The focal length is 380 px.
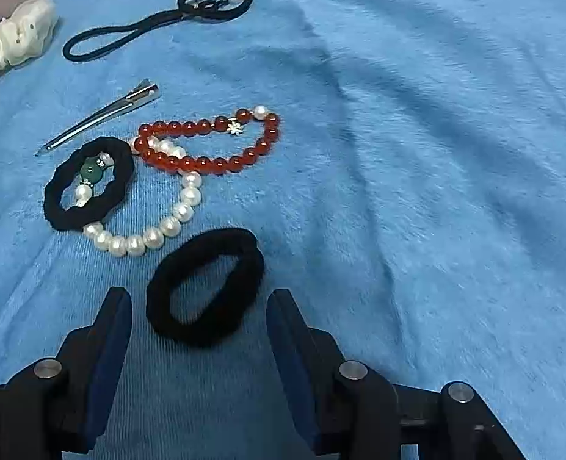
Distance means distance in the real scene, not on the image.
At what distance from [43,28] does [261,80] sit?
222 millimetres

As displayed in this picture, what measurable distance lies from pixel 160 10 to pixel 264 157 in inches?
7.22

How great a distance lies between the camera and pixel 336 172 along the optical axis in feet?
0.530

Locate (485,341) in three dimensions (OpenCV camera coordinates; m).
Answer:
(0.076, 0.041, 0.119)

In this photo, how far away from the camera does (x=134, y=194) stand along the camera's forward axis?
17.2 centimetres

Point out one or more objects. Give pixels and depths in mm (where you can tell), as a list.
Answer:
- cream scrunchie [2,47]: 229 mm
- green bead [92,172]: 177 mm
- silver hair clip [99,118]: 197 mm
- plain black scrunchie [246,267]: 148 mm
- large pearl bracelet [135,242]
- red bead bracelet [204,163]

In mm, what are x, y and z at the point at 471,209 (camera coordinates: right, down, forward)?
(78, -7, 141)

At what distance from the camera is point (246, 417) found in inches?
4.80

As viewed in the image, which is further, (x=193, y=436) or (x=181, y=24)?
(x=181, y=24)

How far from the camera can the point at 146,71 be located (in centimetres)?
21.5

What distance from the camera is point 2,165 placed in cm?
18.9

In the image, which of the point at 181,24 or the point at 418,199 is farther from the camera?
the point at 181,24

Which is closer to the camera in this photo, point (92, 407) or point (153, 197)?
point (92, 407)

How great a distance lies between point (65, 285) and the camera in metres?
0.153

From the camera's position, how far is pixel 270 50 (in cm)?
19.7

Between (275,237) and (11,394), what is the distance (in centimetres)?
11.4

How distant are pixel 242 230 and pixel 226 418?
0.076 metres

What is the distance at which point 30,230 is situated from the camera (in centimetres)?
16.8
